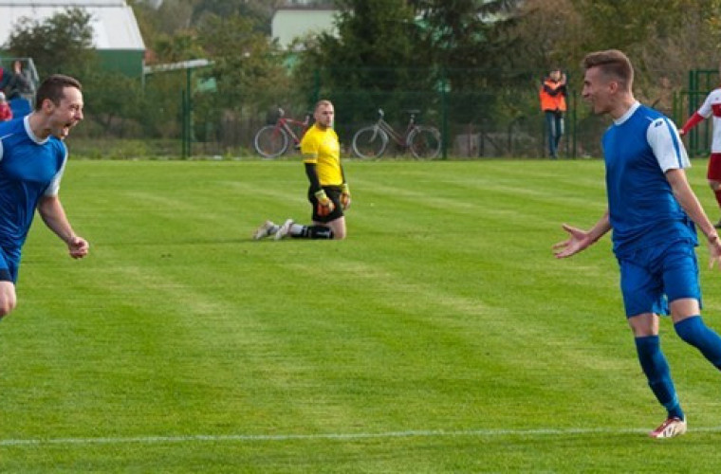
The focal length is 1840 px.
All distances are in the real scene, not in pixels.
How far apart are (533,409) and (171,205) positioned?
57.2ft

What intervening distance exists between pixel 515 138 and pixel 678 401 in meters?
35.5

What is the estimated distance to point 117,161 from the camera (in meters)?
43.3

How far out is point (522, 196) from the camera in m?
27.9

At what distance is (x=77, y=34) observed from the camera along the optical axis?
204 ft

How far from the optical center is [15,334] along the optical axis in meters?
12.7

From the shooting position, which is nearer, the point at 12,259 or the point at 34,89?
the point at 12,259

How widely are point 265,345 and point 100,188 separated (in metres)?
19.6

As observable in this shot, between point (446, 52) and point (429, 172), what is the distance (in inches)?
755

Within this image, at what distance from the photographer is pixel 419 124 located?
45.8 meters

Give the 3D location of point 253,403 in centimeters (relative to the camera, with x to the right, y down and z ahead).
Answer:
(-58, 90, 992)

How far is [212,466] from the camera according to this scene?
27.0 feet

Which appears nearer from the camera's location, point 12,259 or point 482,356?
point 12,259

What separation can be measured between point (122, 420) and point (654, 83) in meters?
41.7

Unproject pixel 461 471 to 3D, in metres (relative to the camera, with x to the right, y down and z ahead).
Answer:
(0.45, 1.04, 8.12)

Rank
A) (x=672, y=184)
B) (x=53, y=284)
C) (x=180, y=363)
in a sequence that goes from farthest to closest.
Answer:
(x=53, y=284) → (x=180, y=363) → (x=672, y=184)

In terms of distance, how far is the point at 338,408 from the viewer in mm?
9742

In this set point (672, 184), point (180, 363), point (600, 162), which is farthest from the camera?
point (600, 162)

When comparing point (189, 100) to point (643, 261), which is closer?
point (643, 261)

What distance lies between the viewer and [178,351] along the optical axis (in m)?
11.9

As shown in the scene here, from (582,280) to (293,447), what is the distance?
7585mm

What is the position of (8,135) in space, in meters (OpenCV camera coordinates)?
(-1.82, -0.53, 9.49)

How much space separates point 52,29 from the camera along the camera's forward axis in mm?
61625
